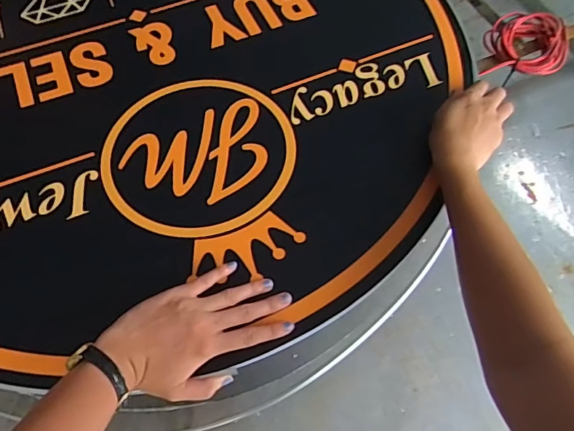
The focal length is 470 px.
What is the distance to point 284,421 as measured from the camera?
571 mm

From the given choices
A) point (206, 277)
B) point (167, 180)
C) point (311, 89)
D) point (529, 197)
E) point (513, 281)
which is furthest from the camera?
point (529, 197)

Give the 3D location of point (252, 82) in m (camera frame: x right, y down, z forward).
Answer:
(-0.047, -0.181, 0.636)

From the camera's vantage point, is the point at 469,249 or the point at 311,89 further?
the point at 311,89

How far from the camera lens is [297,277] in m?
0.492

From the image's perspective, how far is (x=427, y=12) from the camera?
28.67 inches

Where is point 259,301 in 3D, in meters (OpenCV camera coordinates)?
(-0.028, 0.086, 0.464)

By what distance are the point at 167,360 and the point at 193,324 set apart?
39mm

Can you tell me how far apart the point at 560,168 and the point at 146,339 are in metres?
0.719

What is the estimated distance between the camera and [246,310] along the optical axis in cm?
45.2

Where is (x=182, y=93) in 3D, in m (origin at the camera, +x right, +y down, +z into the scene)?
(-0.140, -0.163, 0.623)

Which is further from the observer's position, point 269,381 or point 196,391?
point 269,381

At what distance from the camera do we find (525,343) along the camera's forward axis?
14.00 inches

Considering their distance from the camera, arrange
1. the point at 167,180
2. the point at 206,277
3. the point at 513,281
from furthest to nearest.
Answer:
the point at 167,180 > the point at 206,277 > the point at 513,281

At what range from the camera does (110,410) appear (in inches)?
14.63

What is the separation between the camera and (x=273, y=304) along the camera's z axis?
46.8 cm

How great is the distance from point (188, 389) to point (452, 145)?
0.383 meters

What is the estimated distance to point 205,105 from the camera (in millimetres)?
613

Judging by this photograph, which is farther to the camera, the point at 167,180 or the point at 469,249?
the point at 167,180

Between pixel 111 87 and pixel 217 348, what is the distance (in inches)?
15.74

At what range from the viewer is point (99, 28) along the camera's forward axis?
2.259 ft

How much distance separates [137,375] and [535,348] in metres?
0.324

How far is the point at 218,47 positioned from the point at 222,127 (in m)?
0.150
